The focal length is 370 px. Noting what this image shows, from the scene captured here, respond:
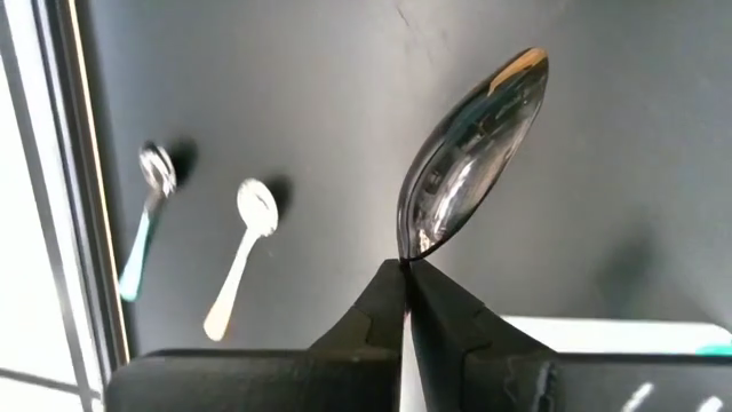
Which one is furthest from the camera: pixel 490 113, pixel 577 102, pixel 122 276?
pixel 122 276

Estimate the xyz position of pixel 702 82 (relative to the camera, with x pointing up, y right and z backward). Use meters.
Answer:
(0.075, 0.197, -0.217)

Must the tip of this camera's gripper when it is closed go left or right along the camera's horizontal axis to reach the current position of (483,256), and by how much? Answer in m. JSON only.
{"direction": "right", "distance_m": 0.074}

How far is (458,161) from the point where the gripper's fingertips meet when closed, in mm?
37

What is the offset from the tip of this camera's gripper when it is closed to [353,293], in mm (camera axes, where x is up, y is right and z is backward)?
(-50, -23, -198)

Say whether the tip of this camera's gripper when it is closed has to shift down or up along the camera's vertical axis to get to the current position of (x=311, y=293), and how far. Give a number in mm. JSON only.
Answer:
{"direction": "down", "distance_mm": 53}

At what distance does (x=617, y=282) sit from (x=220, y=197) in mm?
312

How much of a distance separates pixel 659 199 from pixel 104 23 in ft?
1.414

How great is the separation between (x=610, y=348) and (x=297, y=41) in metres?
0.306

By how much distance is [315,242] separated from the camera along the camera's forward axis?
0.304m

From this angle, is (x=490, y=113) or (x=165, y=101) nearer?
(x=490, y=113)

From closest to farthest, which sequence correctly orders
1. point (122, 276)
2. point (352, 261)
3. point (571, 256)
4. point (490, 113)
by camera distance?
point (490, 113), point (571, 256), point (352, 261), point (122, 276)

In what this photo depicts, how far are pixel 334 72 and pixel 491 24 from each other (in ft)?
0.357

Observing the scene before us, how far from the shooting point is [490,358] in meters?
0.054

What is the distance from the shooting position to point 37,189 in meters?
0.342

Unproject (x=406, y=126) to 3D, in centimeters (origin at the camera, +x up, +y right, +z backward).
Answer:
(5.9, 2.6, -26.3)

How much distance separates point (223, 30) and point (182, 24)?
0.116 ft

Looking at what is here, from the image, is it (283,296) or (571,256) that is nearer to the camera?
(571,256)

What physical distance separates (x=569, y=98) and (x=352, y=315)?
22.9 cm

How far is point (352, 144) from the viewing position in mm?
276

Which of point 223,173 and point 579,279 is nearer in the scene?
point 579,279

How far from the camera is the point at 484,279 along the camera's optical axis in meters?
0.279

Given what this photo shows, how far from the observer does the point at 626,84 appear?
0.740ft

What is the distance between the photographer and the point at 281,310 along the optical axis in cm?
32.9

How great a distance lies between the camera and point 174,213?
1.079ft

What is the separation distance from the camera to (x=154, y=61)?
0.966ft

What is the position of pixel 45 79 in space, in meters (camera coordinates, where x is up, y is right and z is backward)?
(0.108, -0.269, -0.304)
